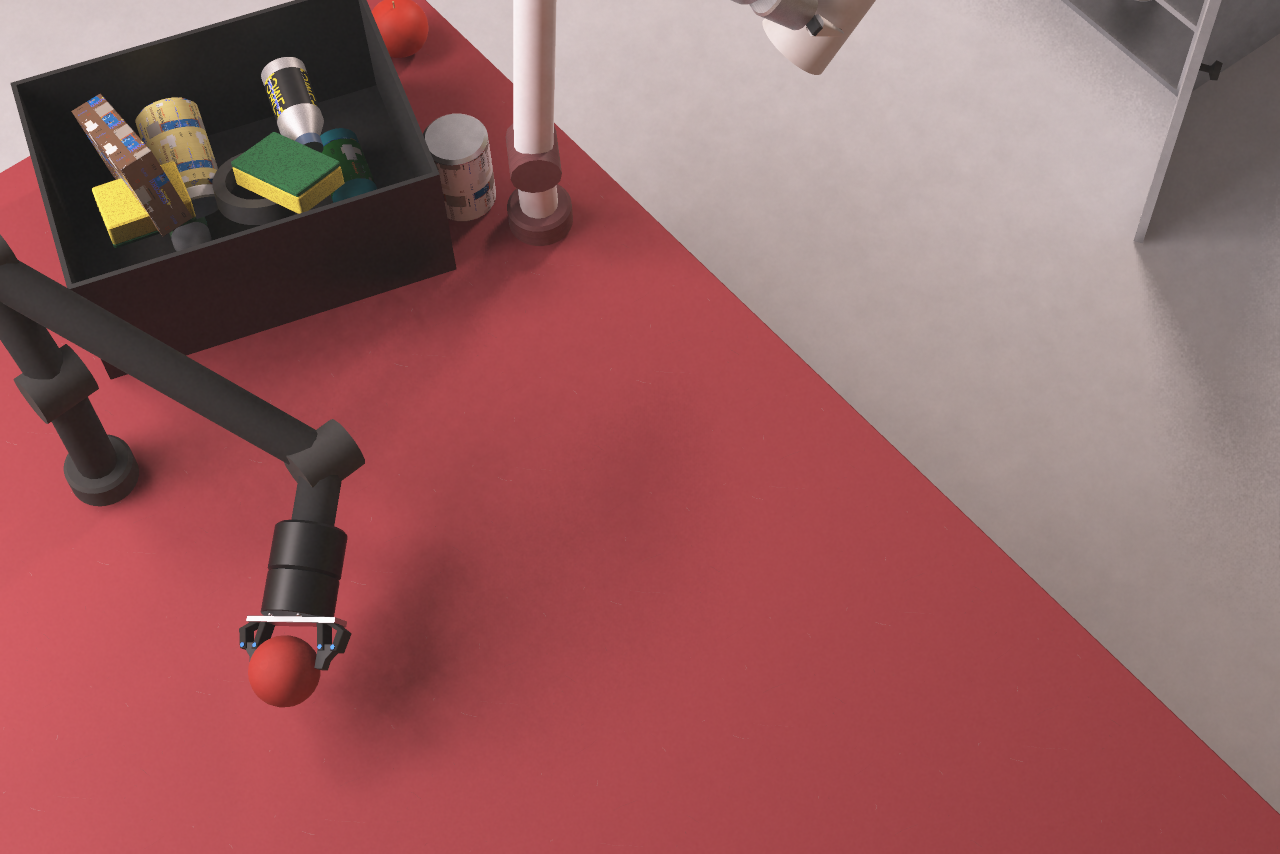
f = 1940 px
Q1. For this image, determine the depth of point (310, 656). Give it in m. Format: JSON
A1. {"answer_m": 1.83}

Q2. What's the z-distance of the jar seen at (182, 146) from the camera (m)? Format: JSON
A2. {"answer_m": 2.14}

Q3. please estimate depth for the sponge seen at (288, 173)
Give it in m. Format: JSON
A3. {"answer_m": 2.07}

Q4. Find the distance between the box seen at (132, 163) and the camera. Give it in m. Format: JSON
A4. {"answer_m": 2.01}

Q5. The bottle seen at (293, 101) — depth (m)? Format: JSON
A5. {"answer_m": 2.14}

